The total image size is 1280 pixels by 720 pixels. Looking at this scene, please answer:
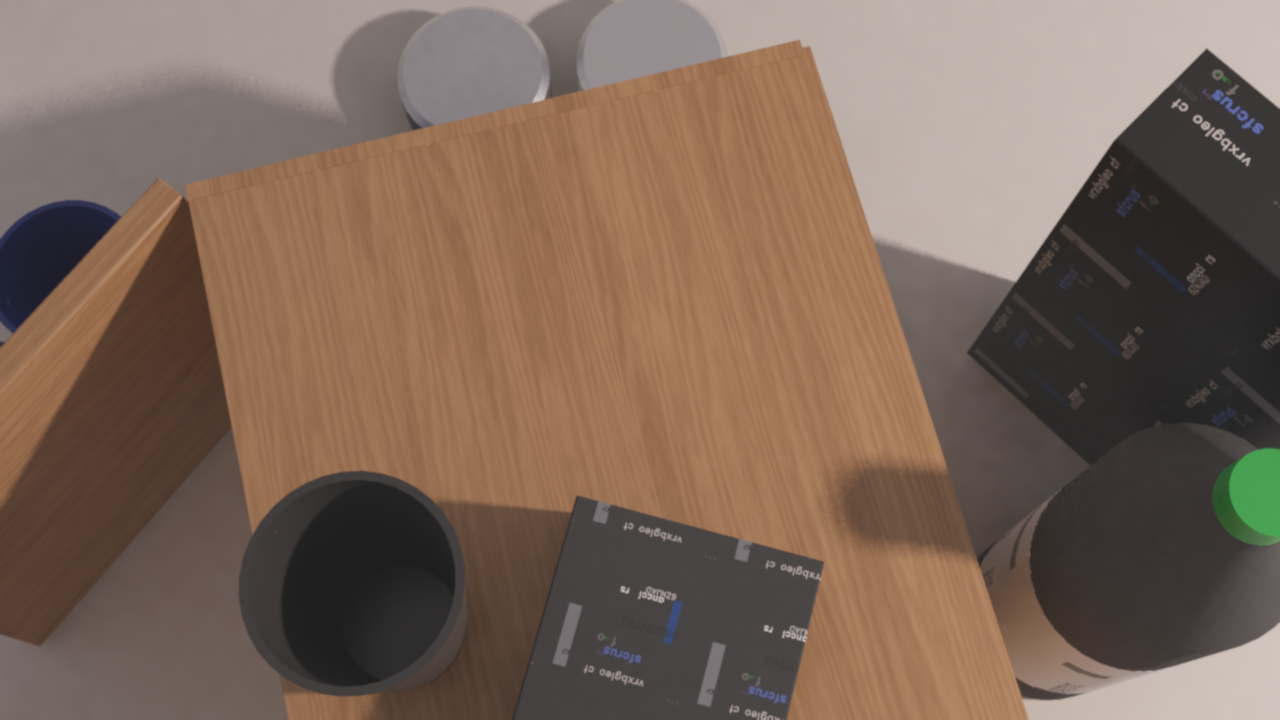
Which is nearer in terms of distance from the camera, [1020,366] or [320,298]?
[320,298]

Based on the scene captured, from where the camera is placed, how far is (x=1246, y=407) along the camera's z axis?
2.179 ft

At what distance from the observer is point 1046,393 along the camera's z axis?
32.09 inches

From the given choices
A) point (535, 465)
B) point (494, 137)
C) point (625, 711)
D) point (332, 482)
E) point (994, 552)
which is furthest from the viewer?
point (994, 552)

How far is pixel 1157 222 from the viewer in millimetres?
612

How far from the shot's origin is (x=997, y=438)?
2.774 feet

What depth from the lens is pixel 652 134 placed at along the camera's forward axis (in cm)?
65.1

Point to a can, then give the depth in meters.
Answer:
(471, 67), 0.870 meters

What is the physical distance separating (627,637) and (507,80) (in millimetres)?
407

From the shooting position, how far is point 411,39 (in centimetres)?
87.7

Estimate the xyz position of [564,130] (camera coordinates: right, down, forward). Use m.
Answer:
(-0.031, -0.095, 0.651)

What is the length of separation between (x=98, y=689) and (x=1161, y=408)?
0.547m

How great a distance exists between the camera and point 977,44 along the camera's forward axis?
91.3cm

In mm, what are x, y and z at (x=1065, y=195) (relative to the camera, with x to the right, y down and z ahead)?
(241, -93, 886)

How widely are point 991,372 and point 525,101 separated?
11.63 inches

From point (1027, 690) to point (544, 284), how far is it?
1.117 feet

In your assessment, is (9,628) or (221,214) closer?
(221,214)

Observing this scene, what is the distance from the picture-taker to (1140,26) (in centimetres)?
91.7
